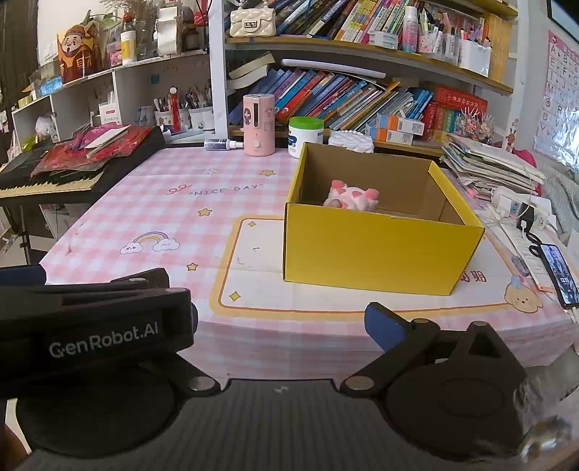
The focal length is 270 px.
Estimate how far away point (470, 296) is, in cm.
32.7
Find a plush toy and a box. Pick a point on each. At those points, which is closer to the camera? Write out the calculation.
Plush toy: pixel (353, 198), depth ≈ 39.8 cm
Box: pixel (376, 249), depth ≈ 29.8 cm
Depths: 29.8 < 39.8
Closer to the camera: box
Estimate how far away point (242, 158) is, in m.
0.706
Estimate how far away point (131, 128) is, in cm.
75.7
